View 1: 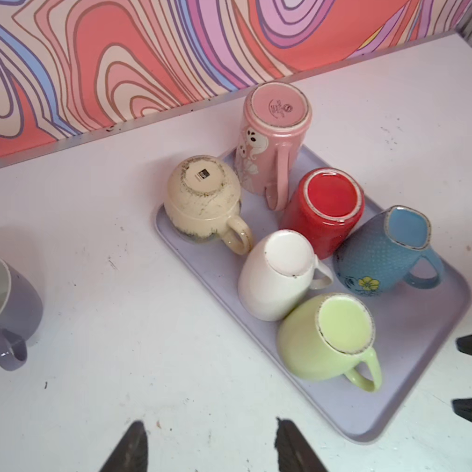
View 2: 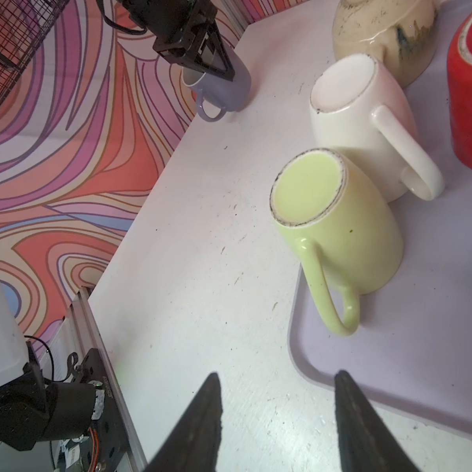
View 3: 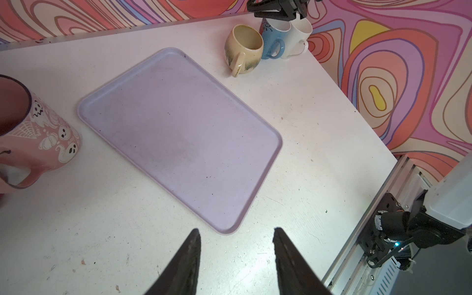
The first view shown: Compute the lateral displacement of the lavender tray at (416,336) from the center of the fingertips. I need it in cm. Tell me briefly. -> 26.5 centimetres right, more or less.
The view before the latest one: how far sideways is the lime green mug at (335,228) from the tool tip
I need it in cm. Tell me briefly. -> Estimate: 4.0 centimetres right.
